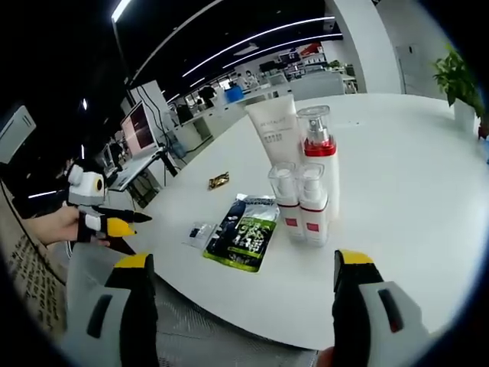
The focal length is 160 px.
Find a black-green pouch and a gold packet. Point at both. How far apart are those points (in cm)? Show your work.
Black-green pouch: pixel (243, 229), depth: about 27.0 cm
Gold packet: pixel (218, 180), depth: about 45.7 cm
Gap across the image: about 11.1 cm
Depth gap = 45.7 - 27.0 = 18.7 cm
Straight-line distance = sqrt(gap across the image^2 + depth gap^2) = sqrt(11.1^2 + 18.7^2) = 21.7 cm
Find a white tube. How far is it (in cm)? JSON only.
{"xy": [273, 125], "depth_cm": 17.7}
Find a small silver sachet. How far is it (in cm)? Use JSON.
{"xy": [200, 232], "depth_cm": 31.3}
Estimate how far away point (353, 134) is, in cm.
37.6
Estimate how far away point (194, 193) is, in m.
0.462
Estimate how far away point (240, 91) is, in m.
2.548
